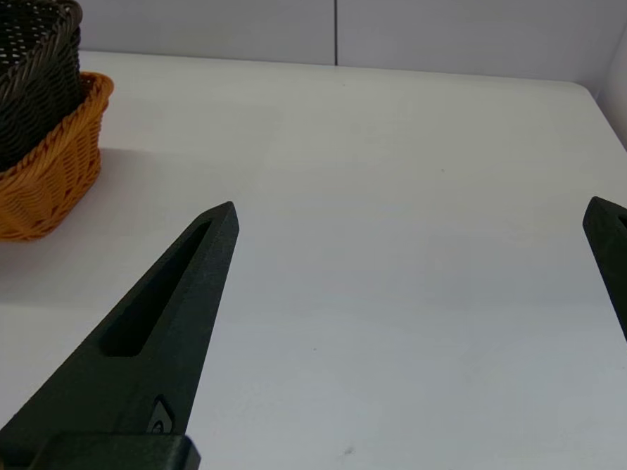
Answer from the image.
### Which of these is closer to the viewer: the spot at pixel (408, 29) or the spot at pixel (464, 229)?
The spot at pixel (464, 229) is nearer.

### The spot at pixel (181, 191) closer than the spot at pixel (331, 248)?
No.

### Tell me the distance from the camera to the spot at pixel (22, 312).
It's roughly 38.1 centimetres from the lens.

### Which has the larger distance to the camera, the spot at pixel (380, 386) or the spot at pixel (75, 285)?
That's the spot at pixel (75, 285).

